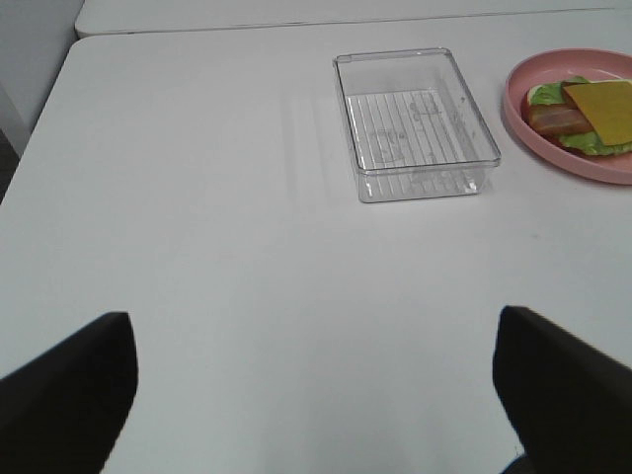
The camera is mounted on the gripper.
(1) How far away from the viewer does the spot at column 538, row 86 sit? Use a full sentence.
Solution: The spot at column 538, row 86 appears at a camera distance of 553 mm.
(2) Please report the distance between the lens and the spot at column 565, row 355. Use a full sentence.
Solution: The depth at the spot at column 565, row 355 is 93 mm.
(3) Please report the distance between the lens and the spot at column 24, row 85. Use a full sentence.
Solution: From the lens, the spot at column 24, row 85 is about 559 mm away.
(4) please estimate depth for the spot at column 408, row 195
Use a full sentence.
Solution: Measured from the camera, the spot at column 408, row 195 is 475 mm away.
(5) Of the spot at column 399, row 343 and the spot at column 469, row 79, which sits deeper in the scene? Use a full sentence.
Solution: Of the spot at column 399, row 343 and the spot at column 469, row 79, the one sitting further away is the spot at column 469, row 79.
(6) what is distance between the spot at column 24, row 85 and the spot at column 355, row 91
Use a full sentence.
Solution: Taking depth into account, the spot at column 24, row 85 and the spot at column 355, row 91 are 381 mm apart.
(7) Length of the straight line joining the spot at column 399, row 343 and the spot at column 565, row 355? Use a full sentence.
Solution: In the real scene, the spot at column 399, row 343 and the spot at column 565, row 355 are separated by 299 mm, point to point.
